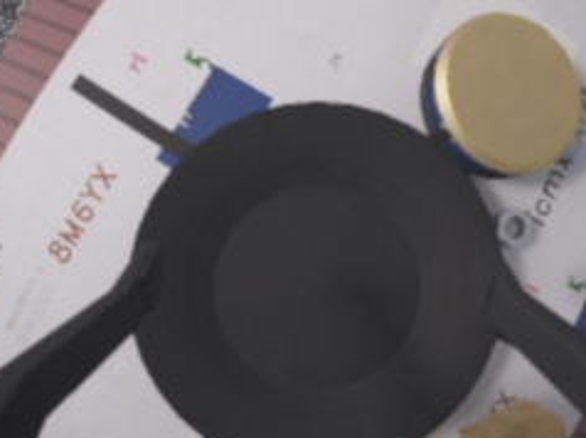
What distance separates the spot at pixel 530,126 from the camera? In inches, please.
About 9.3 inches.
Is the spot at pixel 326,72 at less than 20 inches from the camera?
Yep.
Range to the nut @ 520,222? In inches, please.
About 10.4 inches.
Depth reading at the can @ 501,97? In inches, please.
About 9.3 inches.
I want to know how far the plate @ 316,286 is from the camera. In inches, please.
About 10.2 inches.
Estimate how far from the lens the spot at pixel 242,67 is. In inches, please.
About 10.4 inches.
Roughly how far is the plate @ 316,286 from the spot at pixel 163,52 in the actual scene? In inches, please.
About 5.6 inches.
